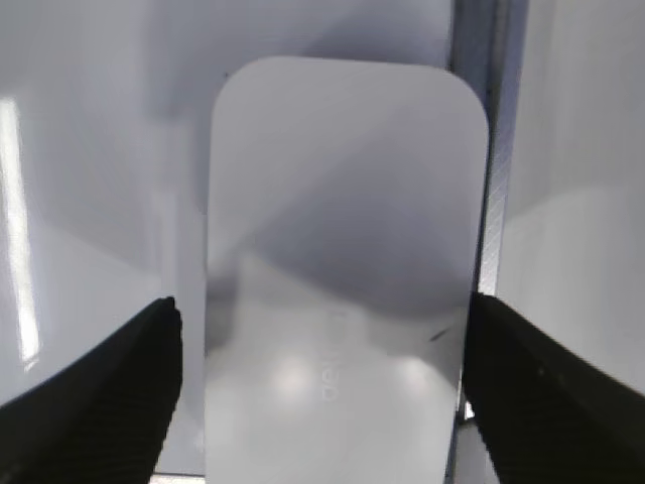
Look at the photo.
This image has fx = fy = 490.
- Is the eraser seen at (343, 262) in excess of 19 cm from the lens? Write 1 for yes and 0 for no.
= 0
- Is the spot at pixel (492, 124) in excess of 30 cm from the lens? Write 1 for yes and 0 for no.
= 0
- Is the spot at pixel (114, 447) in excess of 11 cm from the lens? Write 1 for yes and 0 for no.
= 0
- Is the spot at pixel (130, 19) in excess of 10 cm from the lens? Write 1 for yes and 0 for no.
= 1
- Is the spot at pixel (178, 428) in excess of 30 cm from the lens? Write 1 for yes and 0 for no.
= 0
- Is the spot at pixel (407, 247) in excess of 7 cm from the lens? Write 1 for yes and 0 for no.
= 1
